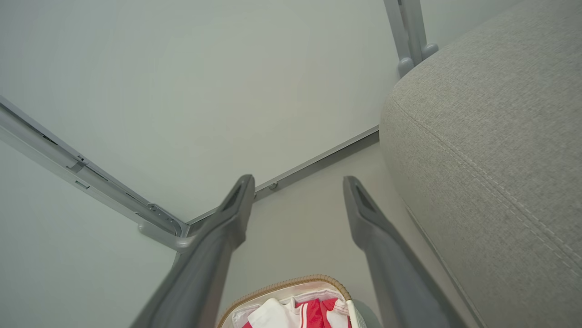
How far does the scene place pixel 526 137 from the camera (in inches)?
7.04

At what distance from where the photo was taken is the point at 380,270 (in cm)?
6.8

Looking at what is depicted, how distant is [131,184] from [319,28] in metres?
0.760

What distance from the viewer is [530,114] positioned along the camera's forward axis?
0.185 meters

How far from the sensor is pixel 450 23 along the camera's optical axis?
52.9cm

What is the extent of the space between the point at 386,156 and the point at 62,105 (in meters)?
0.806

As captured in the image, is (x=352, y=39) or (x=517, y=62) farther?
(x=352, y=39)

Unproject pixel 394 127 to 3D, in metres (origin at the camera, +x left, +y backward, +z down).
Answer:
(-0.155, -0.332, -0.055)

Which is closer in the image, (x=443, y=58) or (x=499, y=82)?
(x=499, y=82)

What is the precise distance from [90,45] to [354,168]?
76.7 cm

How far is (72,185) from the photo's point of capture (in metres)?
0.576

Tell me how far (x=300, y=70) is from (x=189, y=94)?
0.299 metres

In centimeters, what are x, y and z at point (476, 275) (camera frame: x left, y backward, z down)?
(-19.1, -22.1, 11.4)

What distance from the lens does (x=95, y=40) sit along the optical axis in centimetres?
48.1

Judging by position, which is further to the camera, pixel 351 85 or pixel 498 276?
pixel 351 85

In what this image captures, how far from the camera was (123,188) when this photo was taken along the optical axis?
0.745 m

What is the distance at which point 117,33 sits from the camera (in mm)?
479

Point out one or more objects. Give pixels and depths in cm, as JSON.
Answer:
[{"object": "seat", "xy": [490, 146], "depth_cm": 19.9}, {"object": "basket", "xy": [291, 281], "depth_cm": 41.3}]
